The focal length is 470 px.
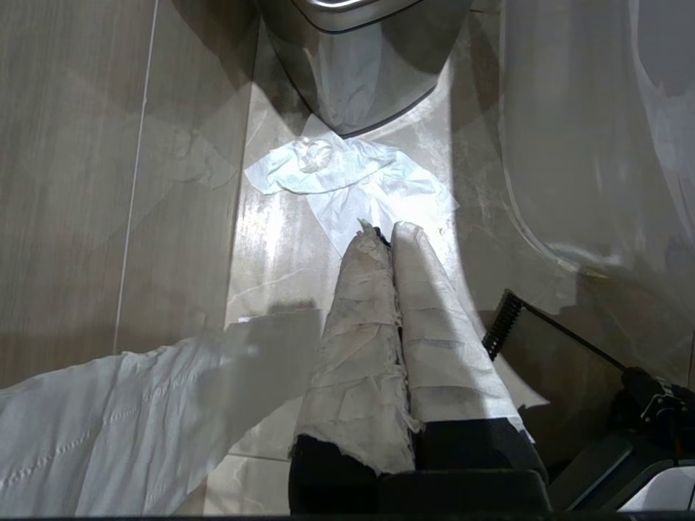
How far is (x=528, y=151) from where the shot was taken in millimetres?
565

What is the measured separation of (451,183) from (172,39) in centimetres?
38.4

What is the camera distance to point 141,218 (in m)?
0.355

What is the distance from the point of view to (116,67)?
29.2 cm

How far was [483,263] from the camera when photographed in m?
0.620

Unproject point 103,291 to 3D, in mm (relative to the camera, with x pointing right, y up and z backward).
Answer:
(-166, -21, -315)

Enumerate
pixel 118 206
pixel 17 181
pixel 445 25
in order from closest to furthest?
1. pixel 17 181
2. pixel 118 206
3. pixel 445 25

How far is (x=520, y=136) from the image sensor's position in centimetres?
58.0

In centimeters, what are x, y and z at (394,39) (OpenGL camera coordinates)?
(4.1, 19.1, -40.6)

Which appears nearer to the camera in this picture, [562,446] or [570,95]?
[570,95]

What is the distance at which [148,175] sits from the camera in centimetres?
35.6

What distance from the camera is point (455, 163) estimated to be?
627 mm

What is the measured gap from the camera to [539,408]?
0.608m

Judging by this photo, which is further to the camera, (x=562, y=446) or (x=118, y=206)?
(x=562, y=446)

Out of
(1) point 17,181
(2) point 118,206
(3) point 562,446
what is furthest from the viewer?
(3) point 562,446

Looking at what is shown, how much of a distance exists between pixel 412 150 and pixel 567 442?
0.432m

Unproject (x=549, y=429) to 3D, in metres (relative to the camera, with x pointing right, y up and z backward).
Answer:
(0.261, -0.220, -0.606)

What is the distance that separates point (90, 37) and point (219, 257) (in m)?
0.330

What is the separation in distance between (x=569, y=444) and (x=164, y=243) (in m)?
0.551

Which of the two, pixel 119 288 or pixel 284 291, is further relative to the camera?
pixel 284 291

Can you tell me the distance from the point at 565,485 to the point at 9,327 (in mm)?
439

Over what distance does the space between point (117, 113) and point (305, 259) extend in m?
0.338

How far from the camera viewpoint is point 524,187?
1.943ft
